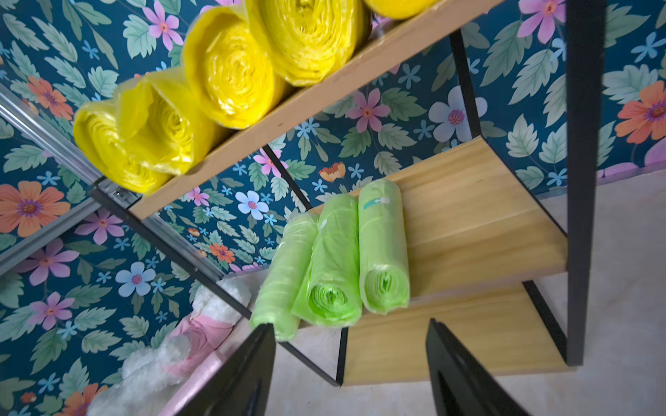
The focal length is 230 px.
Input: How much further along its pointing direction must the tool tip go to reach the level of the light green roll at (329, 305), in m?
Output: 0.091m
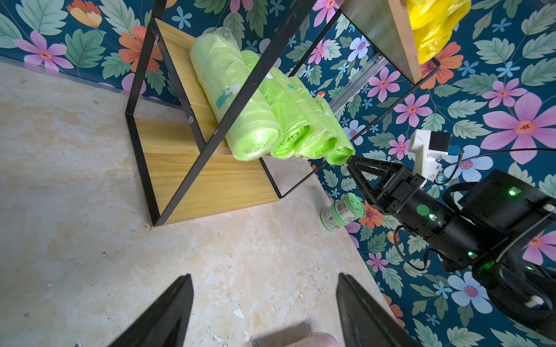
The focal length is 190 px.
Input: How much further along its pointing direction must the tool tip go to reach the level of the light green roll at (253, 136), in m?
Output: 0.113m
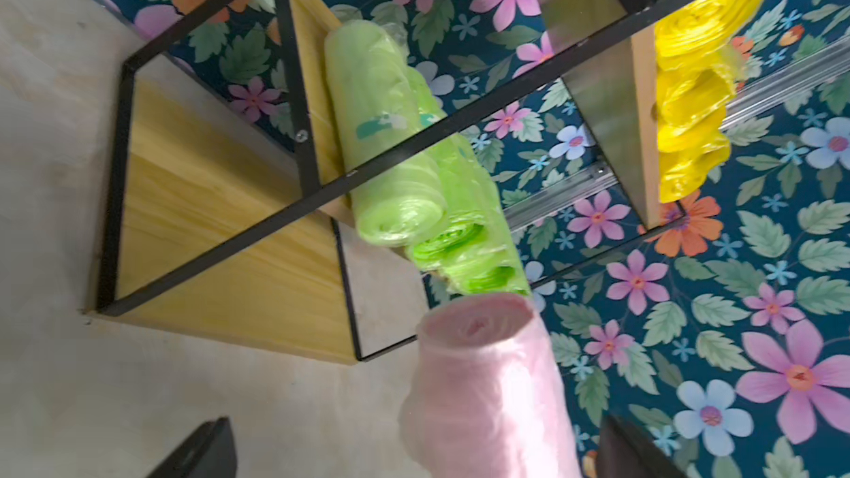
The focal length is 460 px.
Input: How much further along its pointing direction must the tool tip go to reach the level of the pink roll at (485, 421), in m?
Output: 0.044m
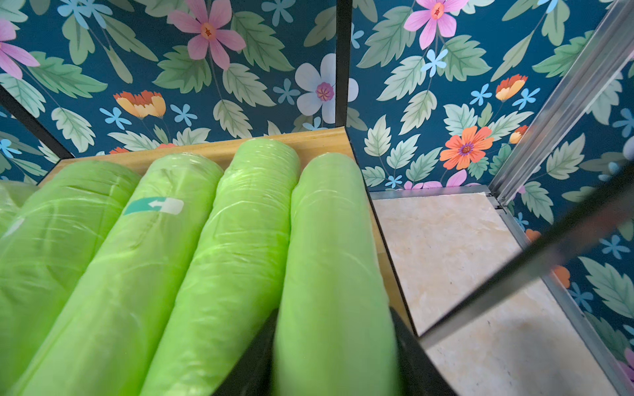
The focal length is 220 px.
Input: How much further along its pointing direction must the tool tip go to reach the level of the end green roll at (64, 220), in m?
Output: 0.034m
